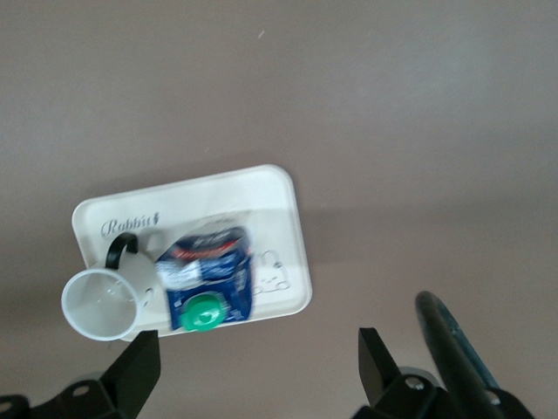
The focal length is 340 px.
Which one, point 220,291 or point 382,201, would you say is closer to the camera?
point 220,291

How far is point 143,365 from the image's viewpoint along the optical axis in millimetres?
131

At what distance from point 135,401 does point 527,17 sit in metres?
0.552

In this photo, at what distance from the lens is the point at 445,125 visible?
44.3 centimetres

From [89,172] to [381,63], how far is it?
41.2 cm

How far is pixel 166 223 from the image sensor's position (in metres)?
0.471

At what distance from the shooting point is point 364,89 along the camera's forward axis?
1.417 ft

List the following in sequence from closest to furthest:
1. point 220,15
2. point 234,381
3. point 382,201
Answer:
point 220,15
point 382,201
point 234,381

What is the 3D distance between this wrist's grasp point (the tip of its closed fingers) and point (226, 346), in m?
0.397

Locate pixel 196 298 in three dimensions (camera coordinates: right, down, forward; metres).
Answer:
(-0.068, 0.071, 0.270)

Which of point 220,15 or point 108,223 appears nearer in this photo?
point 220,15

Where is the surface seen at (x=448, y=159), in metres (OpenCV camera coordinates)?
(0.226, -0.070, 0.453)

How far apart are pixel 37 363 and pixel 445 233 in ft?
2.161

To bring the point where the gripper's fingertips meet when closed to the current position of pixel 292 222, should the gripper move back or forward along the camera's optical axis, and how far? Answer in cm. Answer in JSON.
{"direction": "forward", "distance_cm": 30.5}

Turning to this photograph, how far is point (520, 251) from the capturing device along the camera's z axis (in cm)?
48.5

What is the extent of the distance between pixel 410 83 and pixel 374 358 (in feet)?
1.311

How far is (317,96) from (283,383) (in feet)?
1.446

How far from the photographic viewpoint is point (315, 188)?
46.3cm

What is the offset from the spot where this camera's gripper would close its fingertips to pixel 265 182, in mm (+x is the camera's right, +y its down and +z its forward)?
(-10, -97, 291)

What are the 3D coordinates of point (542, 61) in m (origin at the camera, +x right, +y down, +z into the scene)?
(0.331, -0.189, 0.424)

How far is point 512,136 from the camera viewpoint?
1.463 feet

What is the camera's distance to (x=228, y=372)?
1.756 ft

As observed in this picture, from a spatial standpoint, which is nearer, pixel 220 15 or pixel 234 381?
pixel 220 15

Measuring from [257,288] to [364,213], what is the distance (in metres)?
0.188

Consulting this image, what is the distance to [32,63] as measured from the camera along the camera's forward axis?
16.72 inches

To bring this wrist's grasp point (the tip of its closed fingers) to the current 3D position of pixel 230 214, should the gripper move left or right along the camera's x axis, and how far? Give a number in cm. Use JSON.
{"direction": "left", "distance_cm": 5.9}

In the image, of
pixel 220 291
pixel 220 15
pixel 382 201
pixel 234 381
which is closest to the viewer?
pixel 220 291
